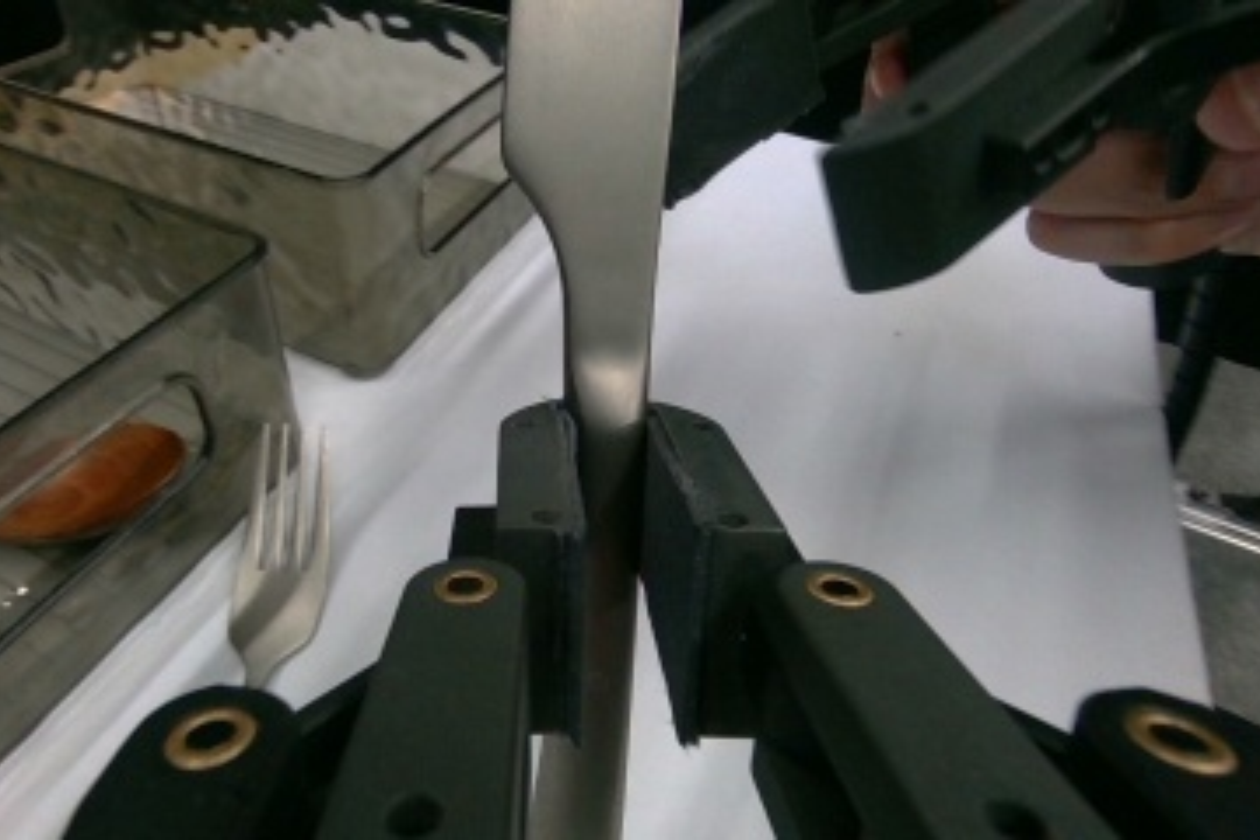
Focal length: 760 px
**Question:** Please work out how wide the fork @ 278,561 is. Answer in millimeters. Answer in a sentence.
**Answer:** To fit around the fork @ 278,561, the fingers should spread 23 mm.

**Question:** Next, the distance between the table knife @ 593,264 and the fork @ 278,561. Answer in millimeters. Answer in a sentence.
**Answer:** The distance separating the table knife @ 593,264 and the fork @ 278,561 is roughly 147 mm.

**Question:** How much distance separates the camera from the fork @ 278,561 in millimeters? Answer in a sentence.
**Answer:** The camera depth at the fork @ 278,561 is 206 mm.

